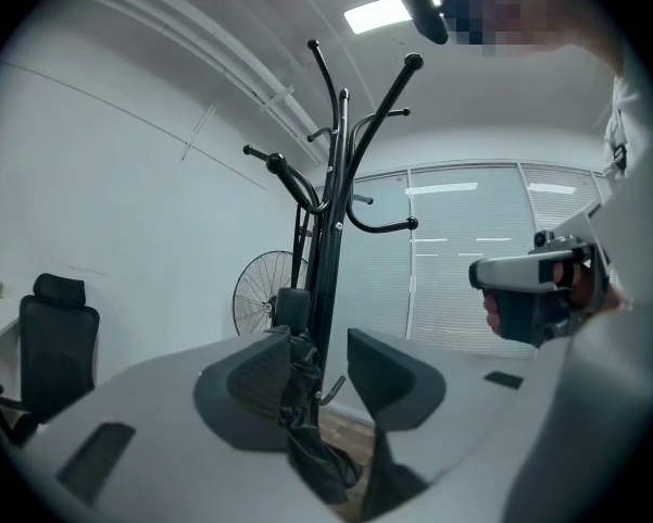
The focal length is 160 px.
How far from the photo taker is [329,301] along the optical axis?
225mm

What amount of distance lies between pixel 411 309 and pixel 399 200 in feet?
3.10

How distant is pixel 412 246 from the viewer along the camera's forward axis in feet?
4.16

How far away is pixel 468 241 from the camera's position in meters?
1.05

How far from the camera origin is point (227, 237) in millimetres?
1245

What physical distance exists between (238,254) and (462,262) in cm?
184.2

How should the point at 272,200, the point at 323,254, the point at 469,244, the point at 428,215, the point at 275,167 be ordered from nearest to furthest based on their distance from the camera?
1. the point at 275,167
2. the point at 323,254
3. the point at 469,244
4. the point at 428,215
5. the point at 272,200

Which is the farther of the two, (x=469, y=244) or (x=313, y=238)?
(x=469, y=244)

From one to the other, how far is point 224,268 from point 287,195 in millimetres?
1156

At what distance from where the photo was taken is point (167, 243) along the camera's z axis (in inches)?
32.93

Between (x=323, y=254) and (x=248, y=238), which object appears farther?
(x=248, y=238)

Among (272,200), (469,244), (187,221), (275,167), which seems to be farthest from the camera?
(272,200)

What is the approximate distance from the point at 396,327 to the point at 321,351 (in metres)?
1.23

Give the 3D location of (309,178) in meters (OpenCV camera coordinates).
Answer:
(-0.222, -1.073, 1.970)

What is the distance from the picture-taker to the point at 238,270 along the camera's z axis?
4.397 feet

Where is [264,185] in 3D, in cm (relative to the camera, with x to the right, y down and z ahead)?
(-66.0, -81.2, 157.9)

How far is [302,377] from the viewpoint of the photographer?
0.489 feet

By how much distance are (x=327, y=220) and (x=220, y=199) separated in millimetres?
1369

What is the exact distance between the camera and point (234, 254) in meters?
1.30

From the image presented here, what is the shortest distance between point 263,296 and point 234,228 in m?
0.69

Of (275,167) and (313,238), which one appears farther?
(313,238)

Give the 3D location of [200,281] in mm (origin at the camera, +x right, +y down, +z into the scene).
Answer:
(-946, 157, 1047)

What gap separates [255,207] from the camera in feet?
4.91
